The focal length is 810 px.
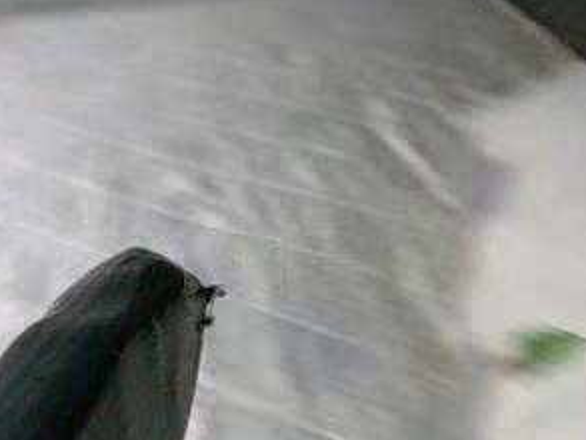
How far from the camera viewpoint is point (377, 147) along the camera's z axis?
38.53 inches

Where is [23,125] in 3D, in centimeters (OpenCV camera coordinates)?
(-34.2, -12.0, 110.6)

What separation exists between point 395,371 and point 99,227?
1.245ft

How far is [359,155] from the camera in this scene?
3.160ft

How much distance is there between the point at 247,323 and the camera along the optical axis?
723mm

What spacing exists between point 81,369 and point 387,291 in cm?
68.1

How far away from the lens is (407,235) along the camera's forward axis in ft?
2.678

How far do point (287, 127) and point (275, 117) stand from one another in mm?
37

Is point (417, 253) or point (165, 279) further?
point (417, 253)

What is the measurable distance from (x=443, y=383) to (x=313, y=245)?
23.1 centimetres

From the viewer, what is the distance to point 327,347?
0.685 meters

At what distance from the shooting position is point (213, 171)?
0.959 m

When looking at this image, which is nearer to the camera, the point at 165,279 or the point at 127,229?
the point at 165,279

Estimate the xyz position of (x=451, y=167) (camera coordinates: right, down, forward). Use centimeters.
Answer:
(18.2, -6.1, 92.4)

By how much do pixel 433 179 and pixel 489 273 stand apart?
34.8 centimetres

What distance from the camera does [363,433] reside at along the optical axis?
0.600 m

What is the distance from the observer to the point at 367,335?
69.5cm

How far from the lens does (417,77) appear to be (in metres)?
1.139

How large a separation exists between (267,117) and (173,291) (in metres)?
0.986

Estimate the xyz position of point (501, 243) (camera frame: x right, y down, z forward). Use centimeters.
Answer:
(15.2, 1.7, 57.9)
